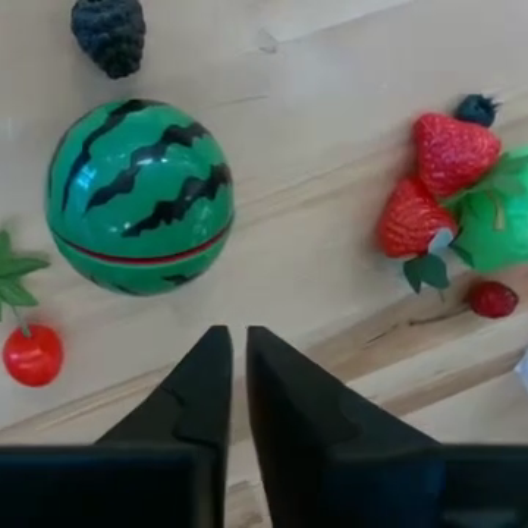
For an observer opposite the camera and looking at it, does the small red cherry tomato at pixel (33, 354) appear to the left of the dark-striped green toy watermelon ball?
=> no
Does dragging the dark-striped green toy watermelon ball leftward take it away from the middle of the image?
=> yes
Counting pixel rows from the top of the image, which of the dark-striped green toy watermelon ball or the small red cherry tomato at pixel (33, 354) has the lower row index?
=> the dark-striped green toy watermelon ball
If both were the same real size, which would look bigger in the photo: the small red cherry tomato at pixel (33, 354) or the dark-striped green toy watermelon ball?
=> the dark-striped green toy watermelon ball
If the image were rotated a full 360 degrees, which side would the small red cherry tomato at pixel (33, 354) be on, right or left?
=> left
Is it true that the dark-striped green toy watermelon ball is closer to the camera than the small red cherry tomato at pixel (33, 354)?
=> yes
